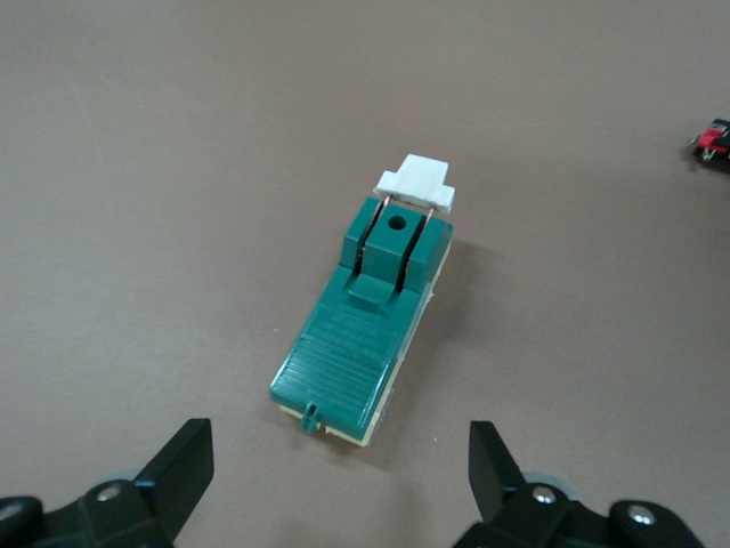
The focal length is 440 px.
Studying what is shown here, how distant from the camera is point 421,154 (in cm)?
30.1

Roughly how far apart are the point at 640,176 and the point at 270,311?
248 millimetres

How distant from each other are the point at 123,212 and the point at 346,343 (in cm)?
18.4

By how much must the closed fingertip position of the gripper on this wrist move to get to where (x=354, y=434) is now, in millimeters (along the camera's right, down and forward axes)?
(4, 1, 16)

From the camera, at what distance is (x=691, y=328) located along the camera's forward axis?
0.742 ft

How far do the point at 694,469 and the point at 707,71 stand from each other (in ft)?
1.025

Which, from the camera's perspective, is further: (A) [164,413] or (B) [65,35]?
(B) [65,35]

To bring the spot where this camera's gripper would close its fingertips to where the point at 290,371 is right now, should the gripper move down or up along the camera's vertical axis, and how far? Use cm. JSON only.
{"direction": "up", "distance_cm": 2.3}

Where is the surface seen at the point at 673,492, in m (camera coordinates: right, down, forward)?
(0.129, 0.090, 0.186)

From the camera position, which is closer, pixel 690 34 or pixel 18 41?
pixel 690 34

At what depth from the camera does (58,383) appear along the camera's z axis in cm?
21.9

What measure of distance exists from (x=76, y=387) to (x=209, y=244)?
101 millimetres

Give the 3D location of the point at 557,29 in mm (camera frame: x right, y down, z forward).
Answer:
(164, -217, 381)

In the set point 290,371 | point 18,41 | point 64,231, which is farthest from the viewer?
point 18,41

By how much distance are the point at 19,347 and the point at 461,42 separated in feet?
1.249

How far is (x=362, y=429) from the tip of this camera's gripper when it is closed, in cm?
1.5

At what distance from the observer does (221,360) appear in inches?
8.81

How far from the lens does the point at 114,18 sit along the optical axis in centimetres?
41.1

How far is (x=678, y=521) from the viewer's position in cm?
9.6

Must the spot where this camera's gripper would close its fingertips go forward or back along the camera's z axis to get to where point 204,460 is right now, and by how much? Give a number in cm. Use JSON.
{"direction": "back", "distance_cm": 1.8}

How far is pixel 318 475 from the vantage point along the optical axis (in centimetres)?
19.3

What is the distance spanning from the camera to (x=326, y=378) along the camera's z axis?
186mm

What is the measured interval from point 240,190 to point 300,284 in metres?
0.087

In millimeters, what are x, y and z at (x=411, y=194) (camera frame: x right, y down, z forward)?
(21, -41, 215)

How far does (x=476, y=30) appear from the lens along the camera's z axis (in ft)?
1.254

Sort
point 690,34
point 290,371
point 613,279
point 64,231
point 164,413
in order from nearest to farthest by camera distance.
point 290,371 < point 164,413 < point 613,279 < point 64,231 < point 690,34

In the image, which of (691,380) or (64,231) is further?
(64,231)
